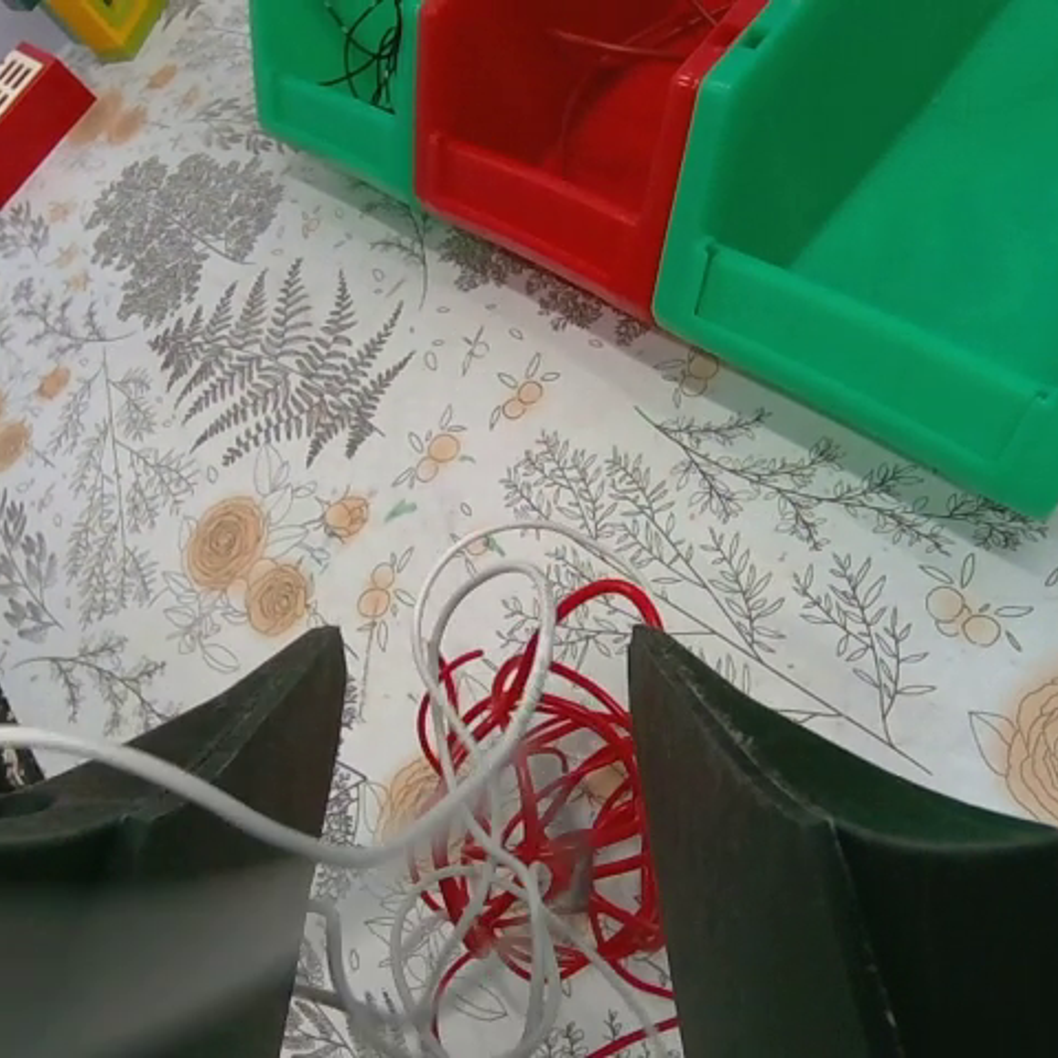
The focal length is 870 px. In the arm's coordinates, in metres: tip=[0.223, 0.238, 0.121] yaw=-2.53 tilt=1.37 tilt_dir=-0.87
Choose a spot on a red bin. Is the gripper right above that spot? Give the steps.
Red bin: at (552, 100)
Spot straight below the gripper: (654, 774)
Gap right in the picture ≈ -0.010 m
Gap up in the picture ≈ 0.251 m
Picture right, in the arm's axes = (cos(yaw), sin(yaw)) = (cos(-2.53), sin(-2.53)) = (-0.819, -0.574)
Picture up, in the arm's axes = (-sin(yaw), cos(yaw)) = (0.574, -0.819)
Move = gap right × picture right + gap up × picture up = -0.010 × (-0.819, -0.574) + 0.251 × (0.574, -0.819) = (0.152, -0.200) m
Goal = tip + move = (0.223, 0.238) + (0.152, -0.200) = (0.375, 0.038) m
Distance to move = √(0.152² + (-0.200)²) = 0.251 m
Lined up (within 0.02 m)? 0.251 ≥ 0.02, so no
